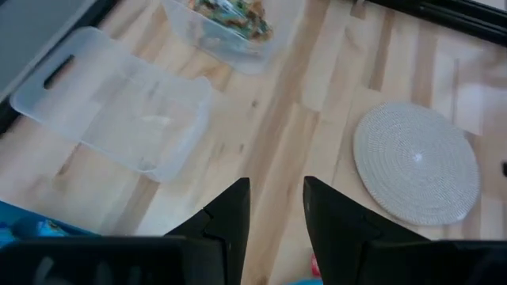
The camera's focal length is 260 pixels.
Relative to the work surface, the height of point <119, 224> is 0.0 centimeters.
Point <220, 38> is 3.1 centimeters above the work surface.
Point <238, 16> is 3.3 centimeters above the work surface.
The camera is 34.8 centimeters above the work surface.
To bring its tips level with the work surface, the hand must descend 24.1 centimeters.
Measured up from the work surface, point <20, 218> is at 2.9 centimeters.
